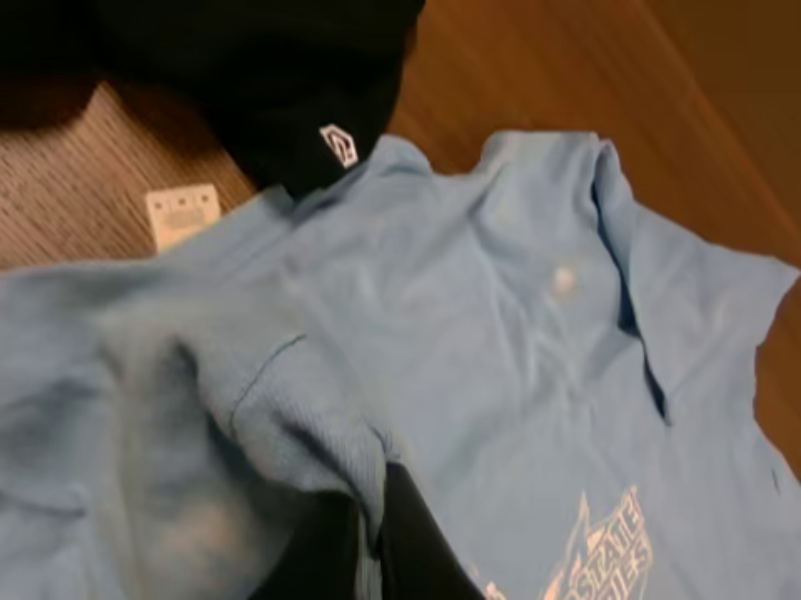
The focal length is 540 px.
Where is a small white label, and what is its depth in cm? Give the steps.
Location: (182, 207)
Edges: (152, 223), (220, 206)
Apparent size = √((220 − 152)² + (223 − 206)²) = 70 px
Physical size ≈ 2.6 cm
Distance from the camera = focal length × physical size / apparent size = 540 × 2.6 / 70 = 20.1 cm
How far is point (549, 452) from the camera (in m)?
0.26
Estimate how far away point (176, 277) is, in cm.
19.2
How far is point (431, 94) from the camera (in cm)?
27.5
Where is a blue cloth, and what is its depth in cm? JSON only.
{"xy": [476, 325], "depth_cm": 25.4}
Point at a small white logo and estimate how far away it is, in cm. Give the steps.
Location: (337, 140)
Edges: (328, 125), (354, 161)
Apparent size = √((354 − 328)² + (161 − 125)²) = 44 px
Physical size ≈ 1.8 cm
Distance from the camera = focal length × physical size / apparent size = 540 × 1.8 / 44 = 22.1 cm
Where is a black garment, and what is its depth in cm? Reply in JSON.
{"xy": [286, 65], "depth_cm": 20.9}
